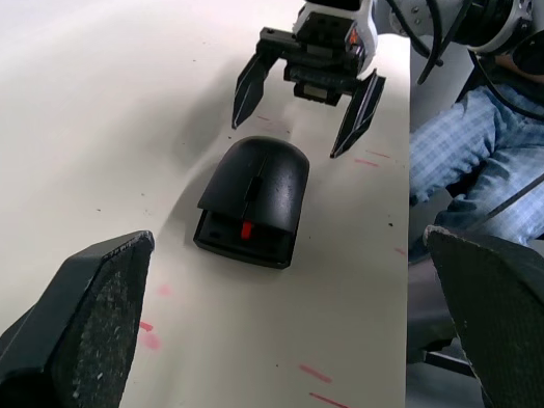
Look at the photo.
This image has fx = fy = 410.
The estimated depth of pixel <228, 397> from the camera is 18cm.
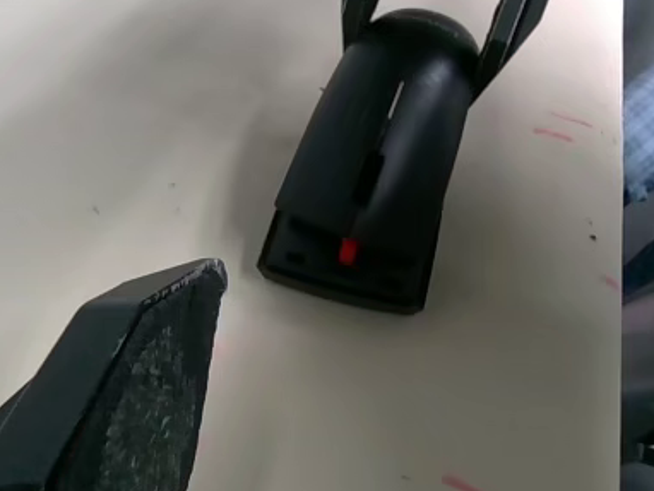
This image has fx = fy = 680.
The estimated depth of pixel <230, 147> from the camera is 28cm.
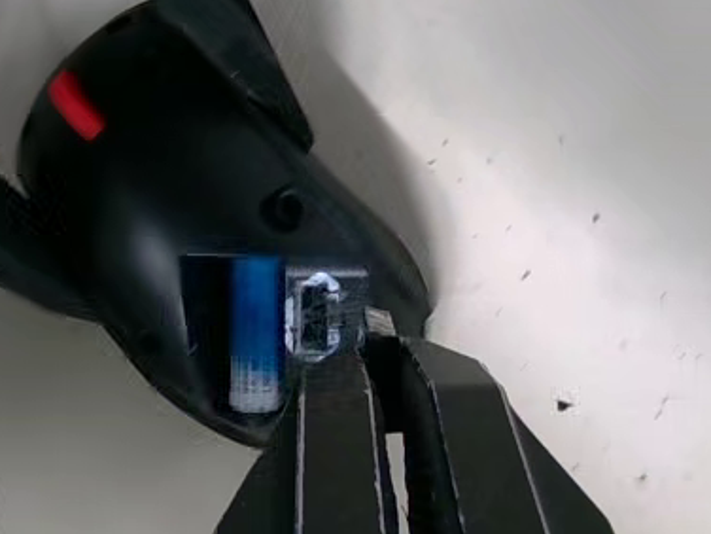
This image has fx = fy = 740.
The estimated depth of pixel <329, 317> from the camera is 14cm.
